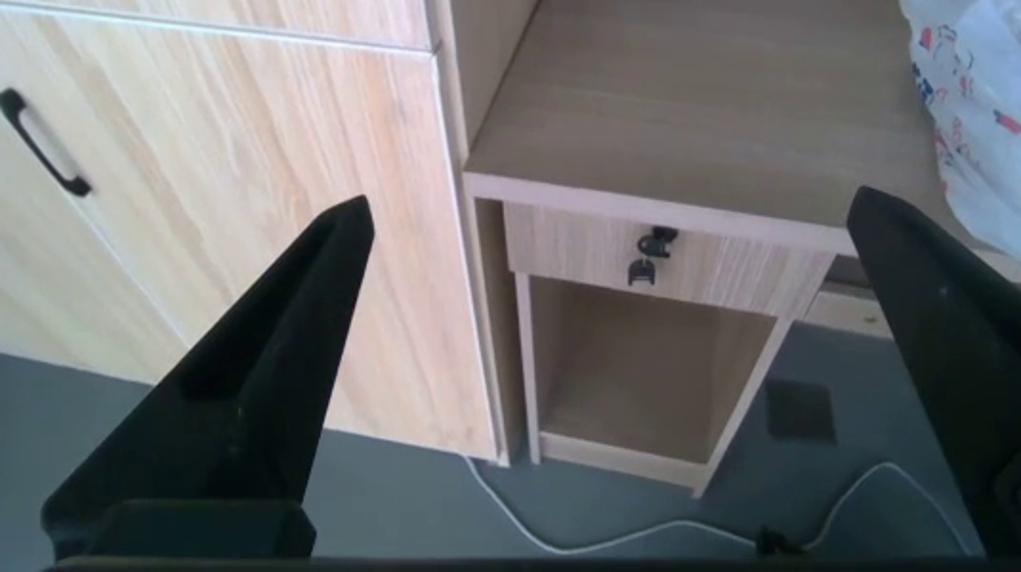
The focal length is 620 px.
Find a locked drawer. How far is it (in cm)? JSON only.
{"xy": [729, 273], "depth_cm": 56.6}
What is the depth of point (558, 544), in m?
0.985
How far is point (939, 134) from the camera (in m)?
0.525
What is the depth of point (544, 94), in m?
0.588
